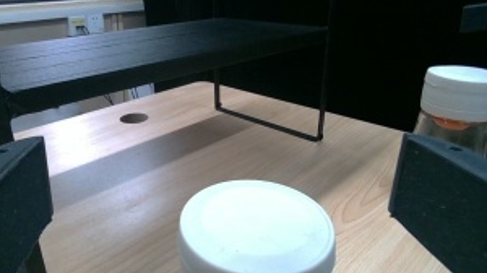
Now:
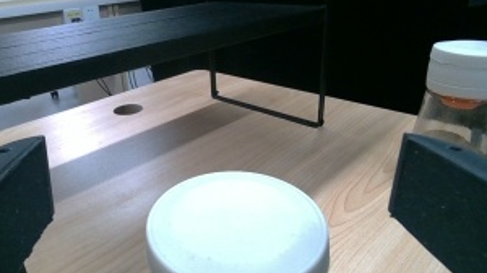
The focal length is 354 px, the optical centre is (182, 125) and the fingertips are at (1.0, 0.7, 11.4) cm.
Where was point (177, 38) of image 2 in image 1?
[193, 54]
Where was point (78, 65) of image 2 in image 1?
[104, 78]
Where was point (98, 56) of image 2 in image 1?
[121, 70]
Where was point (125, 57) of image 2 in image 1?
[145, 72]
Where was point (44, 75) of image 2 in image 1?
[73, 87]
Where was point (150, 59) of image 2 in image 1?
[167, 74]
